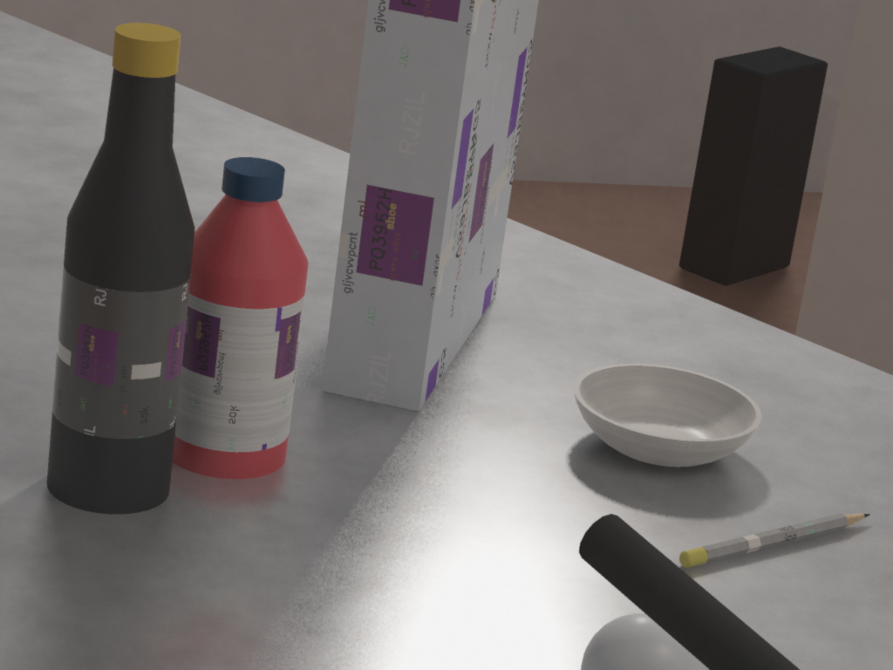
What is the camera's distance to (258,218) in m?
1.225

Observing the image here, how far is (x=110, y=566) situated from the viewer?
1.156 metres

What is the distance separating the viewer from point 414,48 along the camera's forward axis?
129.8cm

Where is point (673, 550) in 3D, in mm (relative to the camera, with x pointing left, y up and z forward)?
(-113, -107, 1249)

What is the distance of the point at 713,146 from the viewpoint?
422.9 cm

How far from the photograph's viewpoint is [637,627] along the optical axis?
1.058 metres

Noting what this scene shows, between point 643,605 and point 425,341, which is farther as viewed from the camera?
point 425,341

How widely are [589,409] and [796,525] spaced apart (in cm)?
12.9

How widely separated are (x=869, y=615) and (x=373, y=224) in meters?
0.335

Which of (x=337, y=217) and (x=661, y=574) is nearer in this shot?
(x=661, y=574)

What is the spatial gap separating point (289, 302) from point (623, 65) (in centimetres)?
345.7

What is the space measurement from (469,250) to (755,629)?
332mm

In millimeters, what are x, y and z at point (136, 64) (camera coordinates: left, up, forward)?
(141, 123, 1139)

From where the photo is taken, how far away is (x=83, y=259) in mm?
1164

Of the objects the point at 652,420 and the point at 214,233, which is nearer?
the point at 214,233

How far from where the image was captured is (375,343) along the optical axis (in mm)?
1359

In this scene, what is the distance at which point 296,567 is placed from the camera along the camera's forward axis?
1179 millimetres
